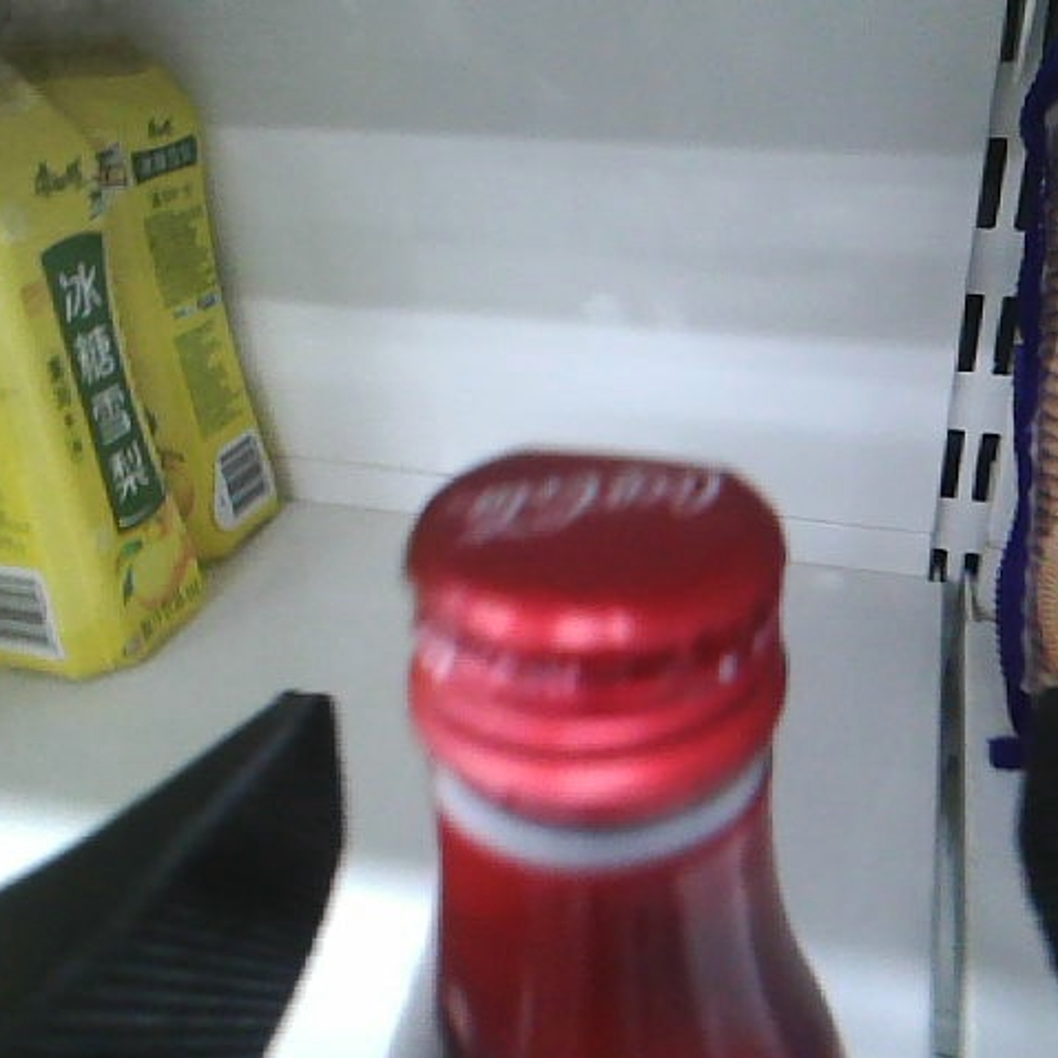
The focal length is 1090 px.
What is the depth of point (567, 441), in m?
0.425
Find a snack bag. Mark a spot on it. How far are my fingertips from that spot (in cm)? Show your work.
Where the fingertips would meet: at (686, 767), depth ≈ 12.0 cm
Snack bag: at (87, 565), depth ≈ 33.7 cm
Ahead = object depth - fingertip depth = 33.7 - 12.0 = 21.7 cm
Right of the fingertips ≈ -18.3 cm
Down from the fingertips ≈ -0.8 cm
Straight-line distance = √(ahead² + right² + down²) = √(21.7² + (-18.3)² + (-0.8)²) = 28.4 cm
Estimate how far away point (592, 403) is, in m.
0.416
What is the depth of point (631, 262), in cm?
38.7
